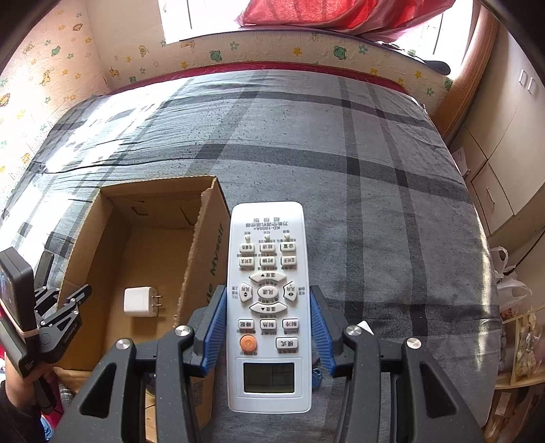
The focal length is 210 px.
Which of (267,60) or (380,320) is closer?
(380,320)

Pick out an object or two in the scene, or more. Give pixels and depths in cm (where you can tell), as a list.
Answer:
- bed (375, 170): 38.5 cm
- white remote control (269, 266): 11.5 cm
- plastic bag (511, 279)
- box (201, 245): 20.2 cm
- charger (138, 302): 24.7 cm

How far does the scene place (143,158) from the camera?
44.9 cm

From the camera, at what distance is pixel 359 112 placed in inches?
19.72

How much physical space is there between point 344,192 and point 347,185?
0.063 ft

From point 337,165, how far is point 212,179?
0.272 meters

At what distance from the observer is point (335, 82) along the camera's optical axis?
0.586 metres

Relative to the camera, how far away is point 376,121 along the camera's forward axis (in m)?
0.484

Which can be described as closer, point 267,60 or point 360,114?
point 360,114

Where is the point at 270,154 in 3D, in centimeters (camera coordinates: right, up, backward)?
(0.5, 17.0, -41.4)

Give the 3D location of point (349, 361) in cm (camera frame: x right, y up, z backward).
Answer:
(3.0, -4.6, -6.4)

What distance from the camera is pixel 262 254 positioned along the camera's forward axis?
11.8 cm

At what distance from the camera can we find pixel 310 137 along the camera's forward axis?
1.446 ft

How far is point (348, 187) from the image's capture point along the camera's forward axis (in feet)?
1.197

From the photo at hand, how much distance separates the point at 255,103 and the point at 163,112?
32.0cm

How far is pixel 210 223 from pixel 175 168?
26.8 centimetres

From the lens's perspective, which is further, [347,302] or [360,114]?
[360,114]

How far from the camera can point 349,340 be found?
0.233 feet
